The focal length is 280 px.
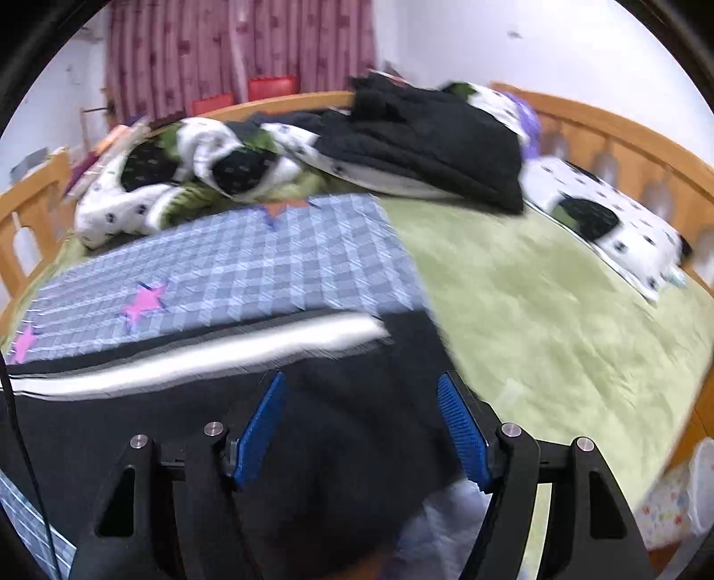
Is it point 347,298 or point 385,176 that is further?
point 385,176

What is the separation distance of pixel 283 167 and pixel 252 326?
1.584 feet

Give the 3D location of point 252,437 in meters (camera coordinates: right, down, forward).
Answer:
(-0.033, 0.040, 0.070)

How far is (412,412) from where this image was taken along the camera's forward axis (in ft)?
0.569

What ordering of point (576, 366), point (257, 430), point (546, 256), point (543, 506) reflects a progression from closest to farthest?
point (257, 430), point (543, 506), point (576, 366), point (546, 256)

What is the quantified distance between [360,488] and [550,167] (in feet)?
3.363

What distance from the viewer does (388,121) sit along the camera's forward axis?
0.583m

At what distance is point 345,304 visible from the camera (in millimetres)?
327

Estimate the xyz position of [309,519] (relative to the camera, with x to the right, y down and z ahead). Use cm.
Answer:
(-3.5, 14.4, 13.9)

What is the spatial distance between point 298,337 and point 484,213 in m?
0.512

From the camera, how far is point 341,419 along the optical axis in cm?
18.6

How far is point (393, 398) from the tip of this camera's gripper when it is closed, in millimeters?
68

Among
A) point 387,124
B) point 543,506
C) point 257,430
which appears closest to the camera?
point 257,430

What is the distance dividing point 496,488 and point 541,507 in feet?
0.606

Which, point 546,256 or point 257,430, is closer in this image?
point 257,430

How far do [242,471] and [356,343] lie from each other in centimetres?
17.3

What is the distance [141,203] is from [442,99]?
0.848m

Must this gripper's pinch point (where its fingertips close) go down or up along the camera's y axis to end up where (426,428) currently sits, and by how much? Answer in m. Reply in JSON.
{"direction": "down", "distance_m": 0.046}

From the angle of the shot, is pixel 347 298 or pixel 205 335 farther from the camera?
pixel 347 298

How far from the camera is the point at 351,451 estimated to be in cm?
16.8

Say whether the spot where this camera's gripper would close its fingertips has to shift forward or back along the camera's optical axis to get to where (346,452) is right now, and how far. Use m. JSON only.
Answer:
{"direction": "forward", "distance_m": 0.039}

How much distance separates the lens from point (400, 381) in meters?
0.194

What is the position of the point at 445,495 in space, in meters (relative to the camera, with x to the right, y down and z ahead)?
(0.061, 0.142, 0.161)

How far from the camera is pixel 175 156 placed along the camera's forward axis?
448 millimetres

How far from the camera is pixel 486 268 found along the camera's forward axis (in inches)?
15.18

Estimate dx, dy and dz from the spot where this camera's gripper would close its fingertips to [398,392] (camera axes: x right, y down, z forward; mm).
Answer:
(25, 27, 58)

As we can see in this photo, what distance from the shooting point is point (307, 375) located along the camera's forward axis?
0.701 feet
